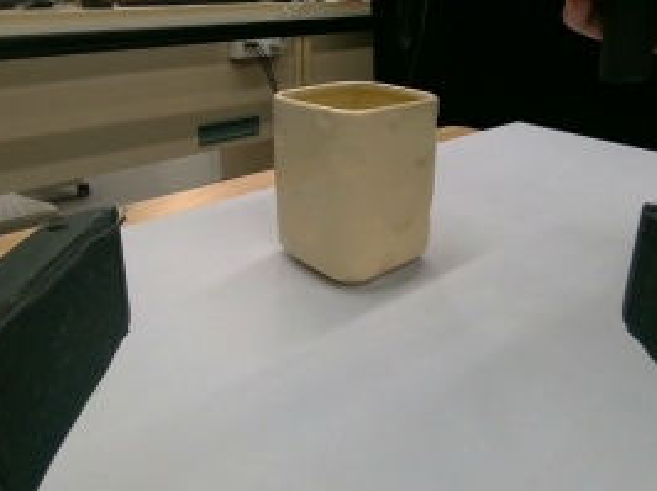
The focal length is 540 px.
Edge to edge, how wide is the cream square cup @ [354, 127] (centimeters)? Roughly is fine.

10 cm.

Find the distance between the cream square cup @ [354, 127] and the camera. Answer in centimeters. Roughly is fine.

28 cm.

